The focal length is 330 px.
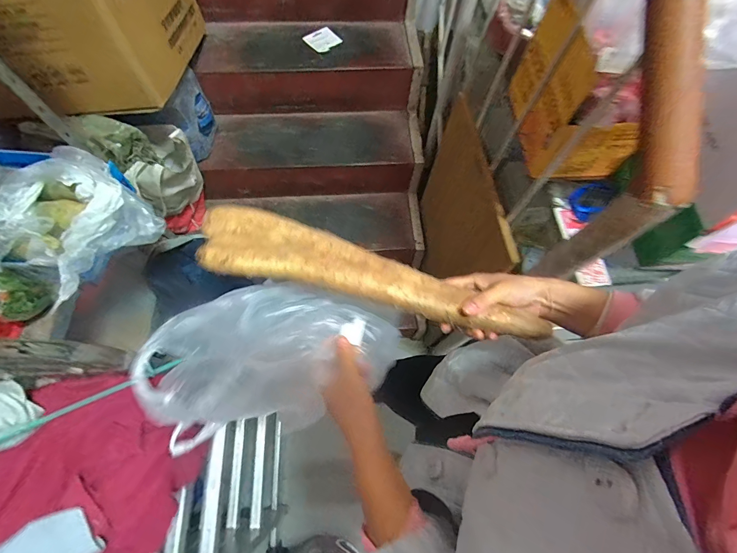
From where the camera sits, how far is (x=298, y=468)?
3.712 feet

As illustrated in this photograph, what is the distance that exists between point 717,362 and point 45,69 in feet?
3.67

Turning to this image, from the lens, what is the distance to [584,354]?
0.25 meters

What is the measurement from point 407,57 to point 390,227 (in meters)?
0.53

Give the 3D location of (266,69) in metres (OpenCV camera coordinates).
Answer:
(-0.324, -0.662, 1.060)

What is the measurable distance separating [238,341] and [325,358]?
10.5cm

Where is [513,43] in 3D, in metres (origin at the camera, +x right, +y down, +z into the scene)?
(0.287, -0.460, 0.657)

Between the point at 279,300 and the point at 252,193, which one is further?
the point at 252,193

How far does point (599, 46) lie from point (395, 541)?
623mm

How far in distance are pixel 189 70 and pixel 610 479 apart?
3.865 ft

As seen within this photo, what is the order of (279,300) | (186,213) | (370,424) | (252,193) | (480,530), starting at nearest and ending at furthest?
(480,530) < (370,424) < (279,300) < (186,213) < (252,193)

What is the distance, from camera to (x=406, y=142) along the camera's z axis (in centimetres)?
111.6

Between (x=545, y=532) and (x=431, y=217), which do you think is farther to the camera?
(x=431, y=217)

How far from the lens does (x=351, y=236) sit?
1.25m

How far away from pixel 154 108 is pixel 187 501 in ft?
2.85

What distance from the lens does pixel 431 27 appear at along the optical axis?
110.3cm

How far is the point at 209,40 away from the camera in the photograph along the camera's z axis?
1.00 m

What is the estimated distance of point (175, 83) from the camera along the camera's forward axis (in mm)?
854

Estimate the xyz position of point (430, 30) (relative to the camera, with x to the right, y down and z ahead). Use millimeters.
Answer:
(207, -818, 1104)

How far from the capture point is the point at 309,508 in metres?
1.10

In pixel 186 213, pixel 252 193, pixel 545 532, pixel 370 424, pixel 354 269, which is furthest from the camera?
pixel 252 193

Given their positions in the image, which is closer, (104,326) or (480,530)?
(480,530)

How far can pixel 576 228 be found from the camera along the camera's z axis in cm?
55.5
